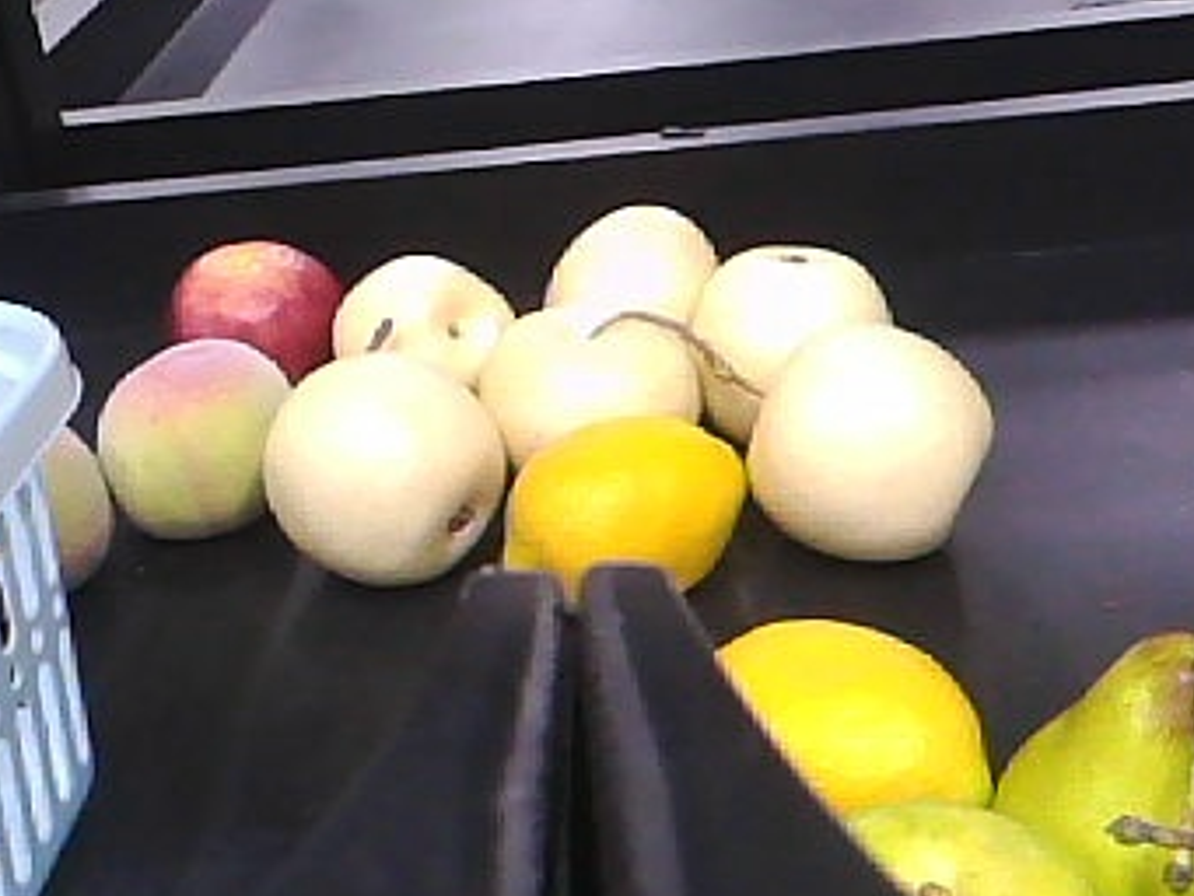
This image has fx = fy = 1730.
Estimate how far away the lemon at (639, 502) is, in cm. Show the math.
Actual size ≈ 8.2 cm
Edge pixels: (504, 507), (745, 499)
Size in the image = √((745 - 504)² + (507 - 499)²) = 241 px
Depth = focal length × actual size / size in the image = 1730 × 8.2 / 241 = 58.9 cm
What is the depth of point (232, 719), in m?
0.56
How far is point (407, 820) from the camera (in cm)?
8.3
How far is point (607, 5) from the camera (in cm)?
126.1
